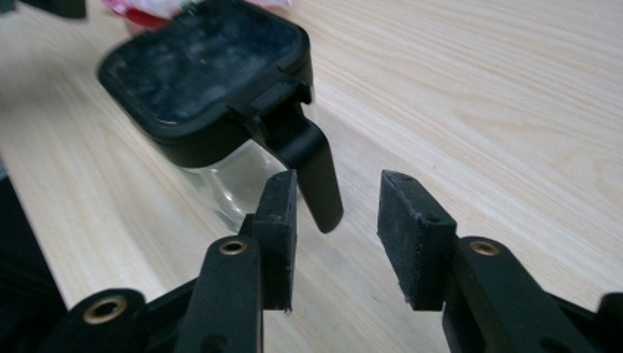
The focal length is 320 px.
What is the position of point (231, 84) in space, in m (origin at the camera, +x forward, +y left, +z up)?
(0.118, 0.029, 0.034)

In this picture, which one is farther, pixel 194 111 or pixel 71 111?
pixel 71 111

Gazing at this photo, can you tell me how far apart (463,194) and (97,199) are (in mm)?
225

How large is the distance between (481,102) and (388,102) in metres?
0.061

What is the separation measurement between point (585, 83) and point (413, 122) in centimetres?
11.9

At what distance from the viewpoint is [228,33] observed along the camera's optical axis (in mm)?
135

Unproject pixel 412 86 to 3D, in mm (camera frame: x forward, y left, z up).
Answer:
(229, -72, 65)

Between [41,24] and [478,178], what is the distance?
0.455 meters

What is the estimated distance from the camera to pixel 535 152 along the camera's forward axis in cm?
18.7

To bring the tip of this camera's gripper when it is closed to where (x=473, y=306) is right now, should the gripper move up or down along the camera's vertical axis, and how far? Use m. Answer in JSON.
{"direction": "down", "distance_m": 0.018}

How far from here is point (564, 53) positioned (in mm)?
230

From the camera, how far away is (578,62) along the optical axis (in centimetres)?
22.3

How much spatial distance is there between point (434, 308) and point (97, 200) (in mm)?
210

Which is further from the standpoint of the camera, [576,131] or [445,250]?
[576,131]

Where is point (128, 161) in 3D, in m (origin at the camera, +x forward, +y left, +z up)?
(0.221, 0.127, 0.010)

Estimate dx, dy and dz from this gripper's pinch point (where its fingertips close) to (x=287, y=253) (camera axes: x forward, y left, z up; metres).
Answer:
(-0.038, 0.014, -0.012)

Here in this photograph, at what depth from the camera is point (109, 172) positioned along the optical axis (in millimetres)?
217

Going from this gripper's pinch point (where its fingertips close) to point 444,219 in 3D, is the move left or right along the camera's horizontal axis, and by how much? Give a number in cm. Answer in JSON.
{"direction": "right", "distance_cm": 2.2}

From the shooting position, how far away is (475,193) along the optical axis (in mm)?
177

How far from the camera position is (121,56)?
0.438 ft

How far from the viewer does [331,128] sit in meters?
0.215

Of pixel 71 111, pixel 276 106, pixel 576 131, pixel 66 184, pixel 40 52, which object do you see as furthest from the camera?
pixel 40 52

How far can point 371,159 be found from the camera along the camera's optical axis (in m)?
0.198

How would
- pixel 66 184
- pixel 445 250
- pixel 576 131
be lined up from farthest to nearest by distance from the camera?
1. pixel 66 184
2. pixel 576 131
3. pixel 445 250

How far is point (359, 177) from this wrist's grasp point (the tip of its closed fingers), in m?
0.083

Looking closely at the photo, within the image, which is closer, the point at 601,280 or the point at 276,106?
the point at 276,106

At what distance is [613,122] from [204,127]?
0.235 metres
